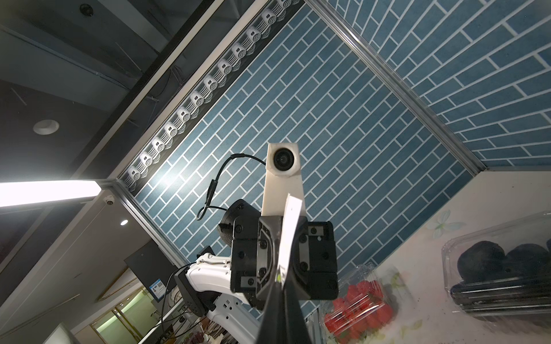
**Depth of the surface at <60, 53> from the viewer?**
approx. 61.3 in

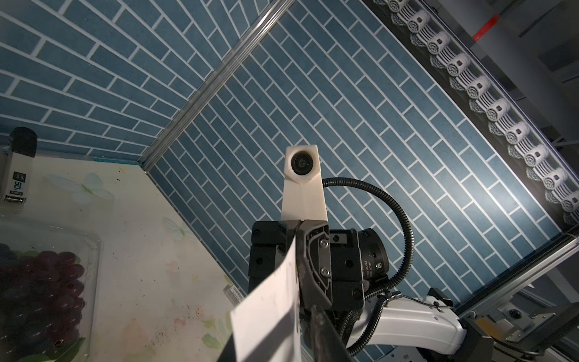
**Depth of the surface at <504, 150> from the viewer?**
approx. 23.0 in

